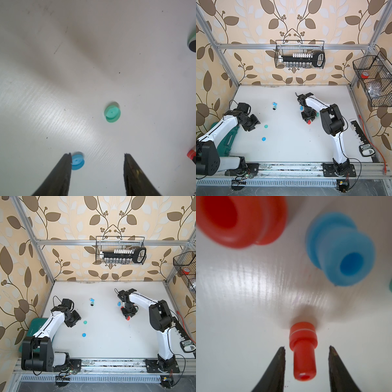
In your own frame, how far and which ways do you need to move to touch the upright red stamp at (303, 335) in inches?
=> left by 0.2; up by 0.6; forward by 0.3
